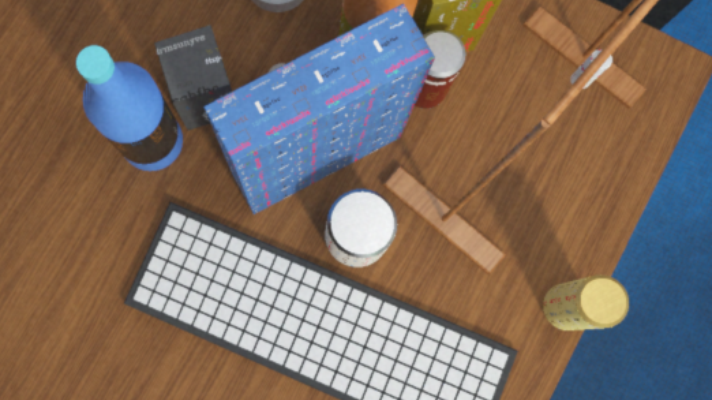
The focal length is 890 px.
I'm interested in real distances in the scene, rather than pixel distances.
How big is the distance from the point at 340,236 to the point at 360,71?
227 mm

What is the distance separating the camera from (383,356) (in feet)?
3.344

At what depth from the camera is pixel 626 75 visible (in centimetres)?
109.4

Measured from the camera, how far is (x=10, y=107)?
3.475 ft

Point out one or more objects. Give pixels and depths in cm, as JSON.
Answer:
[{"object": "box", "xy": [322, 108], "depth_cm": 76.9}, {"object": "can", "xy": [442, 67], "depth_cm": 95.6}]

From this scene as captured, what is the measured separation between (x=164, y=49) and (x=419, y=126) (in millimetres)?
320

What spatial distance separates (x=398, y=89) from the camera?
2.711ft

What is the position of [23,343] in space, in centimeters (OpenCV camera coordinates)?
(-38.7, 16.7, 101.5)

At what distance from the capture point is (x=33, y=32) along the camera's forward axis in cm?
107.6

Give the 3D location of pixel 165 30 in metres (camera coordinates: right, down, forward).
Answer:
(-0.235, -0.210, 1.085)

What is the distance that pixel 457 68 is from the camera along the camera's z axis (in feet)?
3.147

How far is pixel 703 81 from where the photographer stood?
1.110m

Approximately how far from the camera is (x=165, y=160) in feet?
3.385
